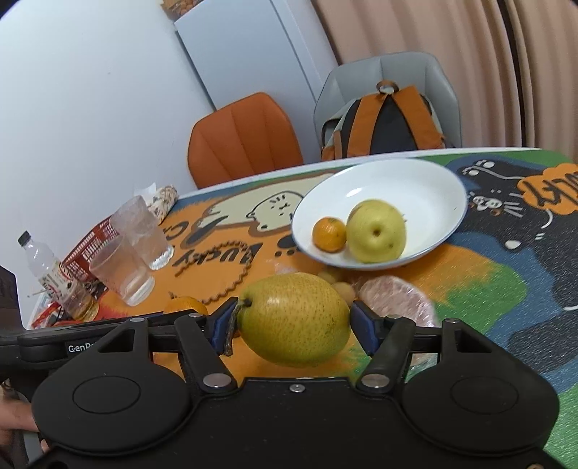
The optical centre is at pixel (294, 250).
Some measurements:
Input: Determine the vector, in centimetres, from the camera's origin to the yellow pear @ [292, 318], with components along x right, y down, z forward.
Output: [-0.2, 3.7, 12.0]
